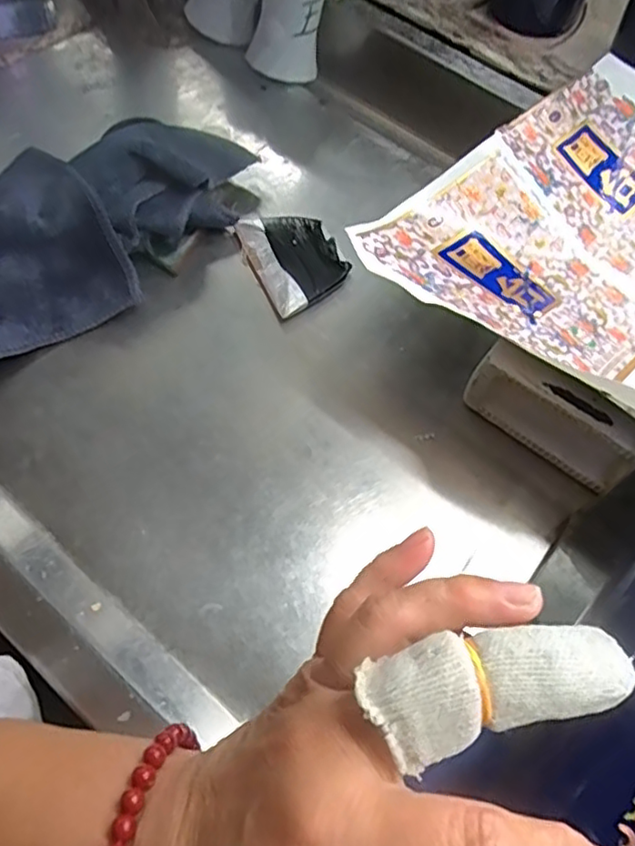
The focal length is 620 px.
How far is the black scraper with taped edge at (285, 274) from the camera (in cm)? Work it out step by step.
Edge pixels: (248, 215), (302, 311)
Actual size ≈ 7.4 cm
Apparent size = √((302 - 248)² + (311 - 215)²) = 110 px
Depth = focal length · actual size / apparent size = 620 · 7.4 / 110 = 41.7 cm
